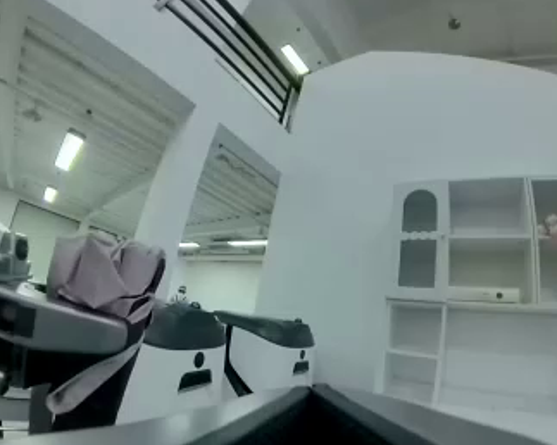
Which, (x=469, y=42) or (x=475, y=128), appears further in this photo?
(x=469, y=42)

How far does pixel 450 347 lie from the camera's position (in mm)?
1088

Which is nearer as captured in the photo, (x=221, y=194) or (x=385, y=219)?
(x=385, y=219)

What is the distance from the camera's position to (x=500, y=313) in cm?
99.3

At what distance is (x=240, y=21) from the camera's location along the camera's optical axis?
312.7 cm

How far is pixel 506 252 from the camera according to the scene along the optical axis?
1.069 metres

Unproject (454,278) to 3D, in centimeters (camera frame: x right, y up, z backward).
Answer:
(95.8, -28.6, -121.0)

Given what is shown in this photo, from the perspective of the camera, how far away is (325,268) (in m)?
1.812

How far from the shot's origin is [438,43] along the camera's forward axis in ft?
11.266

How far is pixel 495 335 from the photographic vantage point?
96.7 cm

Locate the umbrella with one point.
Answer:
[106,271]

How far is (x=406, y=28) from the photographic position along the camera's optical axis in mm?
3738

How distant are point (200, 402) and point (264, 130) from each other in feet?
7.659

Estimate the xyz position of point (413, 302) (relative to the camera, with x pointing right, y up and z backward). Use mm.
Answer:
(647, -377, -1111)

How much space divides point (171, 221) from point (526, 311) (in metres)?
1.998

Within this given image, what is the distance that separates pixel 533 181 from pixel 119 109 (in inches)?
129.77

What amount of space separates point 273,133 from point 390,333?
2157mm

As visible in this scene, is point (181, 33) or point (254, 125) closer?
point (181, 33)

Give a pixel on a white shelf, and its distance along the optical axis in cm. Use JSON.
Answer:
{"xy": [494, 275], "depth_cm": 107.6}
